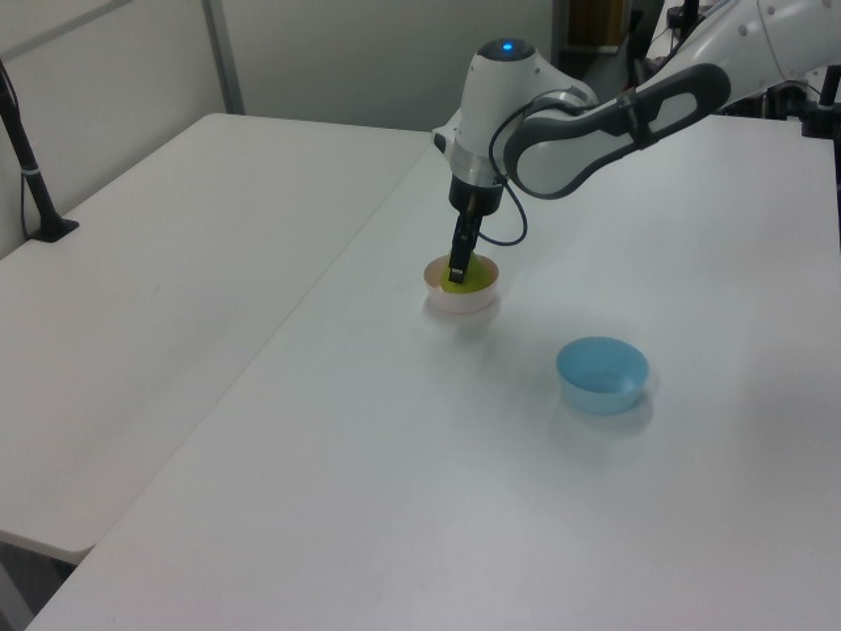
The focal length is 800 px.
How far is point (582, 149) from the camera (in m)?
0.91
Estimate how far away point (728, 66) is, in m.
0.85
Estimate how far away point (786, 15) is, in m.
0.82
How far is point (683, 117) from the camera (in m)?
0.87
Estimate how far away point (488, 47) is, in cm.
97.9
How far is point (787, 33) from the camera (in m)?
0.82
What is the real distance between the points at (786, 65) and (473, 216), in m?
0.43
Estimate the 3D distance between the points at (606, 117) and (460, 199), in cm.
26.8
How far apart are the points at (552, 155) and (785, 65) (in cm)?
25.7
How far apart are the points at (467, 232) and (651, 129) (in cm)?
31.1
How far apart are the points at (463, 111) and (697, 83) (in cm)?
29.4
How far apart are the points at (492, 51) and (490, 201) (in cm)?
20.8
